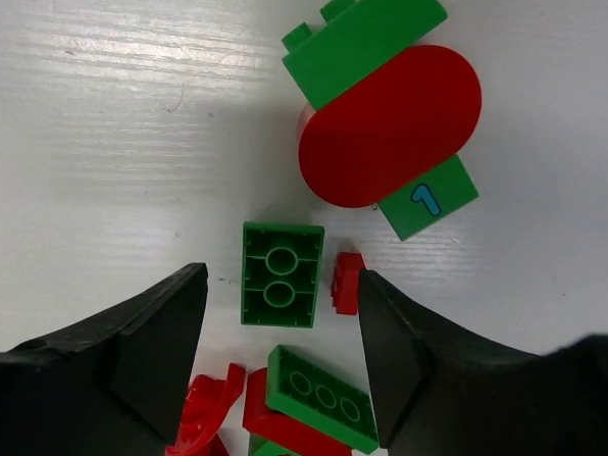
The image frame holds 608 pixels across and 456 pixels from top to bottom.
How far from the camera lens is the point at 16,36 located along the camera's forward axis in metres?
0.142

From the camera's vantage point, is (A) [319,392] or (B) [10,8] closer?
(B) [10,8]

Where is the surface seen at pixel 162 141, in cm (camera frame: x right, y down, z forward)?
(-5.7, -3.5, 16.0)

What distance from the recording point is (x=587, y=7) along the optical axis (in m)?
0.146

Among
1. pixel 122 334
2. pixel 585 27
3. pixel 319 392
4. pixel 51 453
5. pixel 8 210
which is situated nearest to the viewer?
pixel 51 453

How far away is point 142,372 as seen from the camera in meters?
0.086

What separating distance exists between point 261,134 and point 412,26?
0.068 metres

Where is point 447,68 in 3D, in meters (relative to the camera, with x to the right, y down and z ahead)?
(0.044, -0.049, 0.123)

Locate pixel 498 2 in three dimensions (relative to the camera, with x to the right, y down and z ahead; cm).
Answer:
(7.0, -8.1, 14.4)

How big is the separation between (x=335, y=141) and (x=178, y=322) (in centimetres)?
7.4

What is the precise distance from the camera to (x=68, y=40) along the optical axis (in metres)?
0.143

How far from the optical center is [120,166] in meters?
0.163

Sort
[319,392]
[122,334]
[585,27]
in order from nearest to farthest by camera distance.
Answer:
[122,334] < [585,27] < [319,392]

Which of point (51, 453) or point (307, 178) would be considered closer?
point (51, 453)

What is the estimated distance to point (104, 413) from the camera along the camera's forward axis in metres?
0.069

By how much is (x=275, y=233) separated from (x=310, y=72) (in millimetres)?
65

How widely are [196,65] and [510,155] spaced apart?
0.432 feet

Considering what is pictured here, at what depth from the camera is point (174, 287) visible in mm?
116

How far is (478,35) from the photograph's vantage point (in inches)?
5.85

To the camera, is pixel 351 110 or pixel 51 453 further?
pixel 351 110

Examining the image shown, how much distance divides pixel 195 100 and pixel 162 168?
0.032 meters

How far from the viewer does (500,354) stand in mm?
71

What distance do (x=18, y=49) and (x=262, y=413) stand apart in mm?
180
